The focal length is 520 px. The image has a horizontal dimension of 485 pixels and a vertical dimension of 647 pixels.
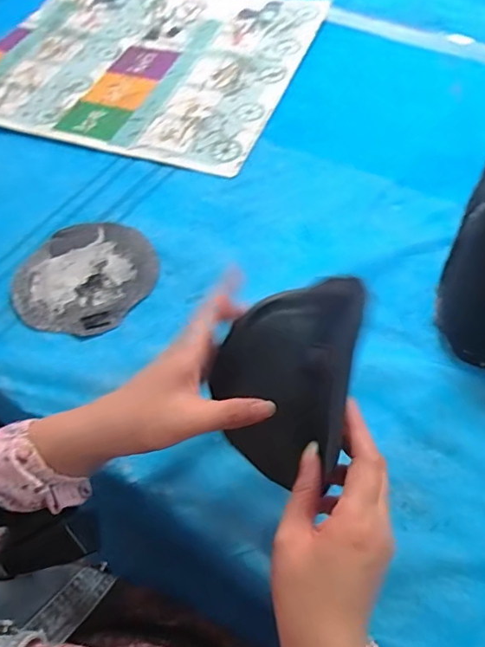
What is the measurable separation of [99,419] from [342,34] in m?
0.681

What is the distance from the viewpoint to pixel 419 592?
35.1 centimetres

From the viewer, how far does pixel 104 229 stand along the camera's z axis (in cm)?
58.8

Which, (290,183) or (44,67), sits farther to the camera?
(44,67)

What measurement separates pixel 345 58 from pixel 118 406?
60.4 cm

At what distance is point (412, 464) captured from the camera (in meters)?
0.402

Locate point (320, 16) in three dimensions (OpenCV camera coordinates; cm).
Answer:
(11.3, -44.1, 78.7)

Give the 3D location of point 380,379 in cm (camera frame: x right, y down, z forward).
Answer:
(11.7, 4.8, 43.6)

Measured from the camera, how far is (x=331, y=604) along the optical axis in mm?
272

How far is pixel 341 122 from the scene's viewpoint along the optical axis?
25.65 inches

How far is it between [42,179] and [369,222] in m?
0.394

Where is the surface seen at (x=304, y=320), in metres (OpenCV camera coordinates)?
(0.043, -0.001, 0.366)

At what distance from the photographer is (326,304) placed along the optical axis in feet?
1.198

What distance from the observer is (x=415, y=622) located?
0.341 meters

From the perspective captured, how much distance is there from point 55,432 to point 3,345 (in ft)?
0.713

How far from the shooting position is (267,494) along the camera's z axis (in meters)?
0.395

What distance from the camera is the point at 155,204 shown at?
61.2 centimetres

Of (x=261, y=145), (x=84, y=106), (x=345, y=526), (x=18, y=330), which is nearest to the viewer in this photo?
(x=345, y=526)

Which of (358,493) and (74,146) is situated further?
(74,146)

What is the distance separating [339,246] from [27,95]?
1.719 feet

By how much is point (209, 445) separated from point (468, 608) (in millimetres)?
225

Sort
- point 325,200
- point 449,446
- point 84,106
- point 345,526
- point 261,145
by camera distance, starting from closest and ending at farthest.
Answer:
point 345,526 → point 449,446 → point 325,200 → point 261,145 → point 84,106

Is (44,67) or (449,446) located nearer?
(449,446)
